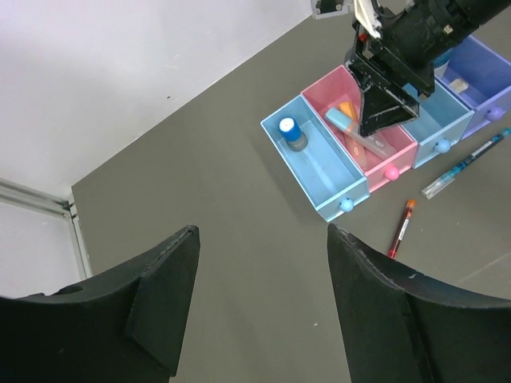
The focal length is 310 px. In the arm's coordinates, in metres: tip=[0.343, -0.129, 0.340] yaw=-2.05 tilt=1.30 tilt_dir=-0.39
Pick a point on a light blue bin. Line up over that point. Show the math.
Light blue bin: at (329, 177)
Spot straight below the gripper: (339, 294)
Gap right in the image ≈ 0.003 m
Gap up in the image ≈ 0.172 m
Image right, in the arm's axes = (cos(yaw), sin(yaw)) = (cos(-2.05), sin(-2.05)) = (-0.461, -0.887)
Image up, in the arm's axes = (-sin(yaw), cos(yaw)) = (0.887, -0.461)
Move = gap right × image right + gap up × image up = 0.003 × (-0.461, -0.887) + 0.172 × (0.887, -0.461) = (0.151, -0.082) m
New position = tip + move = (0.343, -0.129) + (0.151, -0.082) = (0.494, -0.211) m
Length of the move = √(0.151² + (-0.082)²) = 0.172 m
Lined up before moving (within 0.02 m)? 0.172 ≥ 0.02, so no
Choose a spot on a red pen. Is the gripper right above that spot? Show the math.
Red pen: at (407, 215)
Spot straight below the gripper: (339, 294)
Gap right in the image ≈ 0.103 m
Gap up in the image ≈ 0.100 m
Image right, in the arm's axes = (cos(yaw), sin(yaw)) = (cos(-2.05), sin(-2.05)) = (-0.461, -0.887)
Image up, in the arm's axes = (-sin(yaw), cos(yaw)) = (0.887, -0.461)
Move = gap right × image right + gap up × image up = 0.103 × (-0.461, -0.887) + 0.100 × (0.887, -0.461) = (0.041, -0.137) m
New position = tip + move = (0.343, -0.129) + (0.041, -0.137) = (0.384, -0.266) m
Length of the move = √(0.041² + (-0.137)²) = 0.143 m
Lined up (within 0.02 m)? 0.143 ≥ 0.02, so no
